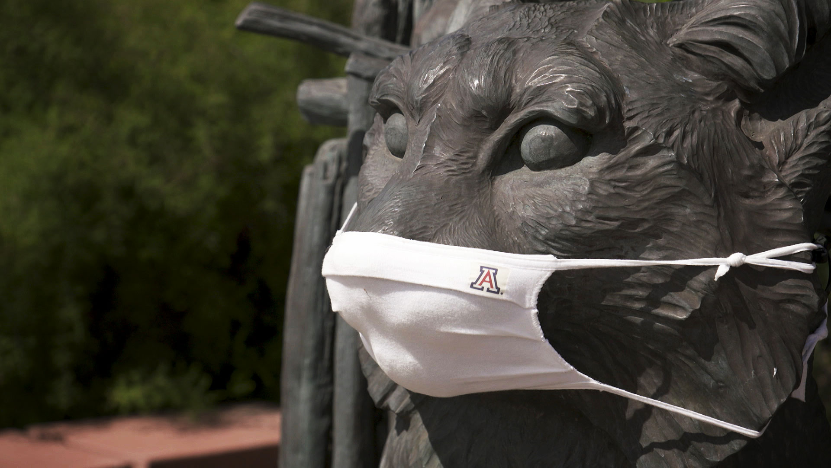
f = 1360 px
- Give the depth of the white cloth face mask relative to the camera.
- ~0.879 m
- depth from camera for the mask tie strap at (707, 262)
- ~0.876 m
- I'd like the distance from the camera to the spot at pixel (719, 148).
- ~0.894 m
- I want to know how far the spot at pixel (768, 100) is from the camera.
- ~0.934 m
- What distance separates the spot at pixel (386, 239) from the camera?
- ~0.876 m
